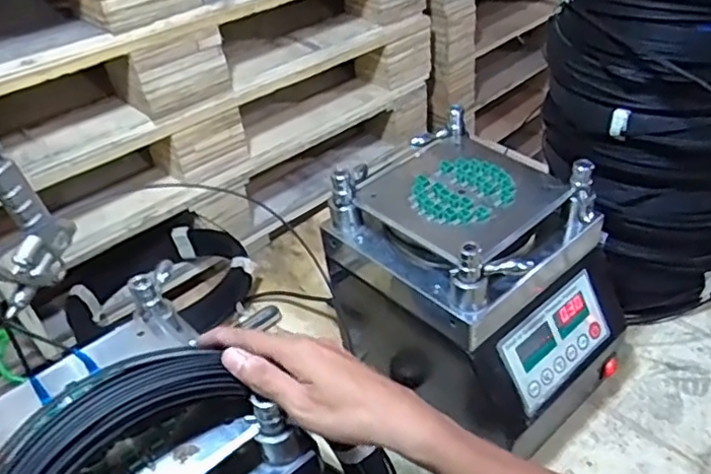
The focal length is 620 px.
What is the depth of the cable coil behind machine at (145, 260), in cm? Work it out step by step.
Edge pixels: (72, 333), (245, 248)
Physical size ≈ 28.7 cm
Size in pixels = √((245 - 72)² + (333 - 248)²) = 193 px
Distance = focal length · physical size / size in pixels = 620 · 28.7 / 193 = 92.2 cm
